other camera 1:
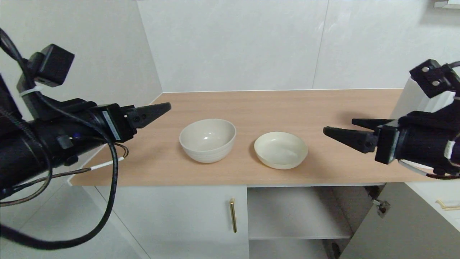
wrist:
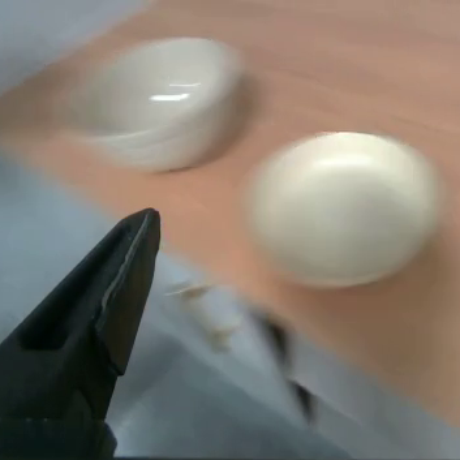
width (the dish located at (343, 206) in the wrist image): 137 mm
